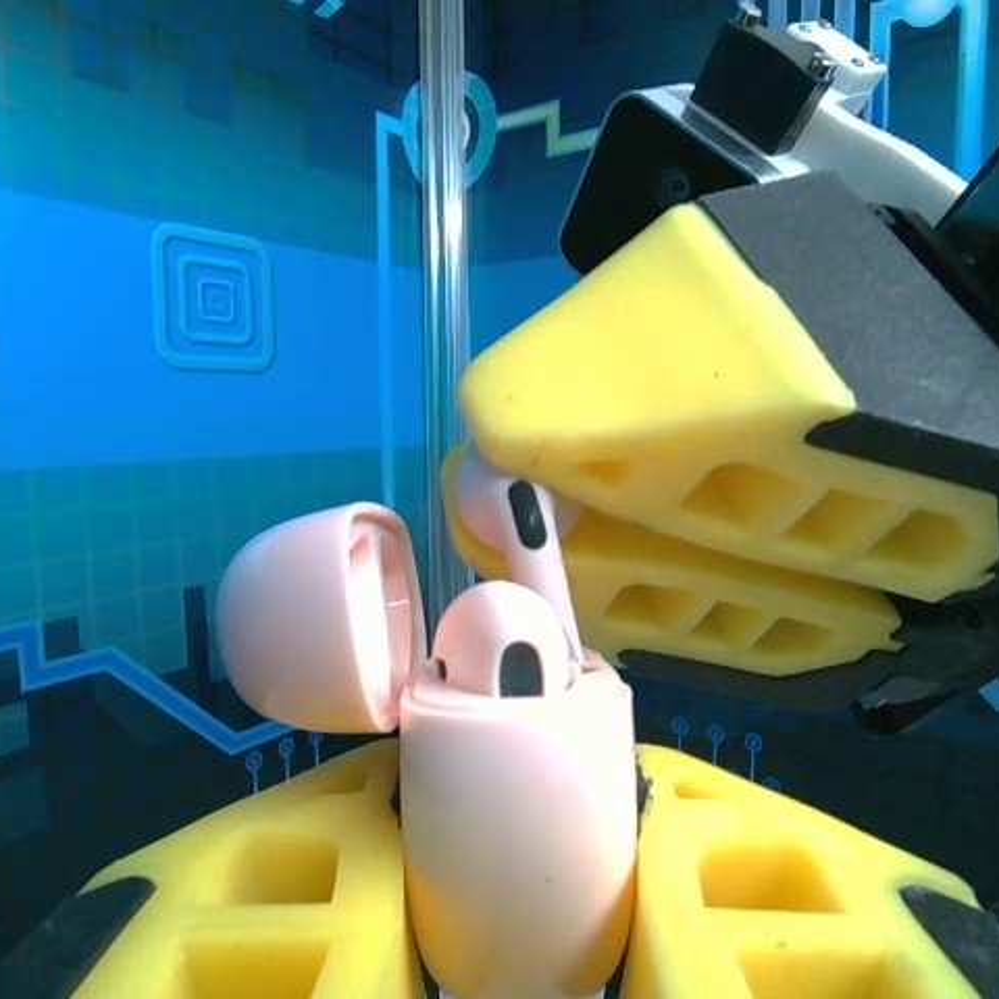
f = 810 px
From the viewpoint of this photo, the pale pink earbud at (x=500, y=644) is 6.6 cm away.
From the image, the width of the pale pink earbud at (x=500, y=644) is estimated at 1.1 cm.
